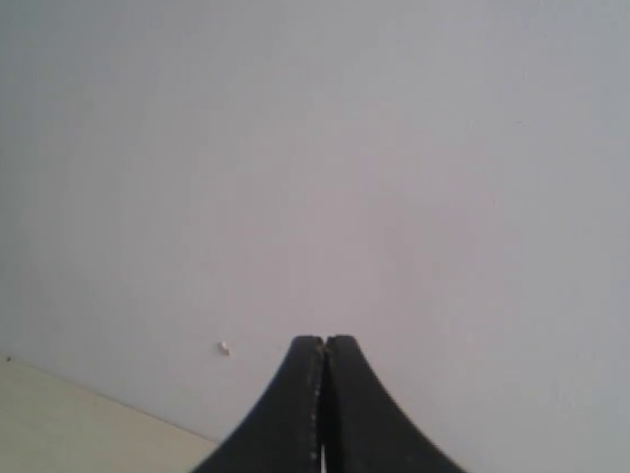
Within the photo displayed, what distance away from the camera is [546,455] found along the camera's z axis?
0.49 metres

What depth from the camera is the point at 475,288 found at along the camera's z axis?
491 mm

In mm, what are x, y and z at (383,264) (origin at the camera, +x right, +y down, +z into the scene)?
(65, 27, 528)

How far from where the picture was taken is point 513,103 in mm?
444

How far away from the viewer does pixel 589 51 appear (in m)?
0.41

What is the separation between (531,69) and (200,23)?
12.90 inches

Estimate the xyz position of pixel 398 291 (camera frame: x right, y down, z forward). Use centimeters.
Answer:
(8.0, 5.3, 52.6)

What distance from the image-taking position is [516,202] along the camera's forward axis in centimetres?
46.0

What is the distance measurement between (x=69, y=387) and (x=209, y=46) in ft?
1.68

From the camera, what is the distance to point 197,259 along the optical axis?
635 millimetres

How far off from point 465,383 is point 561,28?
1.029 feet

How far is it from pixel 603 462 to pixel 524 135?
11.17 inches

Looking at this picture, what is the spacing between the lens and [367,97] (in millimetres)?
498

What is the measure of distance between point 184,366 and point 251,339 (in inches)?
4.44

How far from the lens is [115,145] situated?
2.135 feet

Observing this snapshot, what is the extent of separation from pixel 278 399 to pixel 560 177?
1.356ft

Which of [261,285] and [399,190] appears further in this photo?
[261,285]

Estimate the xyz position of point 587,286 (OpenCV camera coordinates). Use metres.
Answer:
(0.222, 0.040, 0.449)

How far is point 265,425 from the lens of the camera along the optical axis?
0.08 meters

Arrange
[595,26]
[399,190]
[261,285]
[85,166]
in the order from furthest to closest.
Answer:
[85,166] → [261,285] → [399,190] → [595,26]

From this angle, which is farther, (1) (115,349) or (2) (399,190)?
(1) (115,349)

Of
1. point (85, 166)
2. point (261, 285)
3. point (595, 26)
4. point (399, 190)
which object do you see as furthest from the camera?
point (85, 166)

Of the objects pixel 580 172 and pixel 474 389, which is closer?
pixel 580 172
